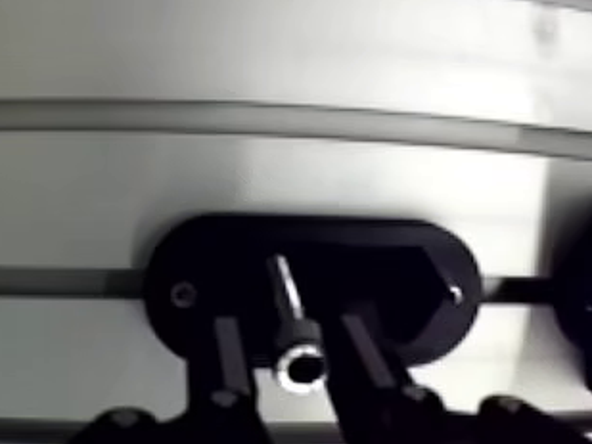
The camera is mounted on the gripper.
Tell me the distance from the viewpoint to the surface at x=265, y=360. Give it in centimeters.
The surface at x=265, y=360 sits about 20.5 cm away.
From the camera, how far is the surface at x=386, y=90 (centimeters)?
21.9 cm.
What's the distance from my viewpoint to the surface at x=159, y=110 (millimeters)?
I'd estimate 213 mm.
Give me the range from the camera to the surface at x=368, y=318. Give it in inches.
Depth: 8.5 in.
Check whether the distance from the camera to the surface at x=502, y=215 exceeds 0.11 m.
Yes
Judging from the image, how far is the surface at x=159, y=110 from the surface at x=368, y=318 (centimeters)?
8.7 cm
